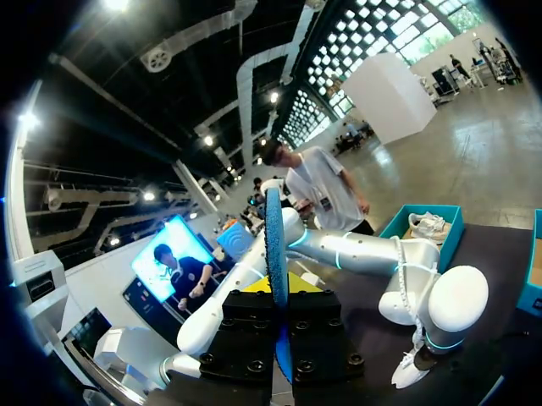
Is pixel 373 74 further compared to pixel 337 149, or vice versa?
pixel 337 149

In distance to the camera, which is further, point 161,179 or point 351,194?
point 161,179

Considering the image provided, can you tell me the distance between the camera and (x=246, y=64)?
360.4 centimetres

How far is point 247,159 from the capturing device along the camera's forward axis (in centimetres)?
688.8

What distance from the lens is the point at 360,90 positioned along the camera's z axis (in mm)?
4481

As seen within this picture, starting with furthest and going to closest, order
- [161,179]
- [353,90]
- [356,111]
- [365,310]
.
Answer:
[356,111]
[161,179]
[353,90]
[365,310]

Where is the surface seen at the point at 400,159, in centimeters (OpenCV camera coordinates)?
(287.9, -119.4, 358.7)

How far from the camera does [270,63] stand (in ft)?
13.450

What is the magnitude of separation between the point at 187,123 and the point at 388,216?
5511mm

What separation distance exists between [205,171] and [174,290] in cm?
582.3

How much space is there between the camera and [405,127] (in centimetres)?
405.3

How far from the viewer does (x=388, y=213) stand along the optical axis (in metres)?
2.440

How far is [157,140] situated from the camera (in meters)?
3.908

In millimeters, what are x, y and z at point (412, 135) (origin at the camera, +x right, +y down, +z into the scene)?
(3928, -2202, 4056)

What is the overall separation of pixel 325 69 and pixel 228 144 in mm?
4895

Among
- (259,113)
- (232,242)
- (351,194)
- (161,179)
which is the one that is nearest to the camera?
(351,194)

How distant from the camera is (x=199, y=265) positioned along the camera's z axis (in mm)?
1779

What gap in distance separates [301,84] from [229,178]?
508.0 centimetres

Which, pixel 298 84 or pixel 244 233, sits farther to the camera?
pixel 298 84

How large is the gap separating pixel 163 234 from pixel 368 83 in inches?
242.84

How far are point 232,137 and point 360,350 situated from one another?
733.8cm

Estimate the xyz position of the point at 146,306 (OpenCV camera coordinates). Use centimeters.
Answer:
(-209.8, 151.5, 180.4)

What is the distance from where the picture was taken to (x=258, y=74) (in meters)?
4.349
